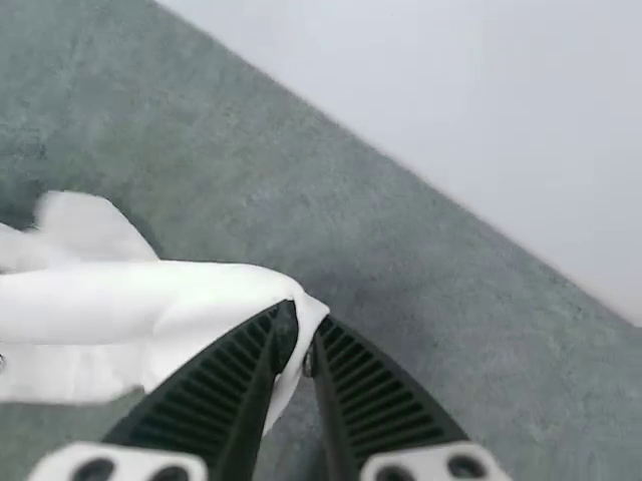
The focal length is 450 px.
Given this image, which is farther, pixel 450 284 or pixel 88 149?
pixel 450 284

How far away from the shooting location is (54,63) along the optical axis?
1.130 ft

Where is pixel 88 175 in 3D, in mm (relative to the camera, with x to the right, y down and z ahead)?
(-176, -48, 330)

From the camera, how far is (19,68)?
0.333 m

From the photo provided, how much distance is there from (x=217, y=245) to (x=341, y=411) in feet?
0.916

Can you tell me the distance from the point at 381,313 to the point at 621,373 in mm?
302

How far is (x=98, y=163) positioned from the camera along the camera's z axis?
1.101 feet

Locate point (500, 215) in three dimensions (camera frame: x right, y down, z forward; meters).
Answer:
(0.173, -0.026, 0.462)

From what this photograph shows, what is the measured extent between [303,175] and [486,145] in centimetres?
16.3

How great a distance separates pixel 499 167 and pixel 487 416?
0.225 metres

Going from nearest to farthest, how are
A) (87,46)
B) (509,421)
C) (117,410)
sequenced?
(117,410) → (87,46) → (509,421)

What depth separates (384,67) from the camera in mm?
370

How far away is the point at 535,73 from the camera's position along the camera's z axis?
32.8 cm

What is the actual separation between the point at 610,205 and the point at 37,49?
0.487m

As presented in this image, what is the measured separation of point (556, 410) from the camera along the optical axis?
0.443m

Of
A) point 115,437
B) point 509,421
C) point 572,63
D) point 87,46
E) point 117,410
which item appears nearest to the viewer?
point 115,437

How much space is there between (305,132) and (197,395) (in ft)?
1.163

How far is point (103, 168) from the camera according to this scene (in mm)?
336

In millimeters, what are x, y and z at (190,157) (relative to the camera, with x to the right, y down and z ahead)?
(-114, -68, 366)

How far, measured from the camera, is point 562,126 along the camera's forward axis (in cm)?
35.5

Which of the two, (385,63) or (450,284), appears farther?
(450,284)

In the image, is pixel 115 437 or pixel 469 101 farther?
pixel 469 101

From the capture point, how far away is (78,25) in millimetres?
362
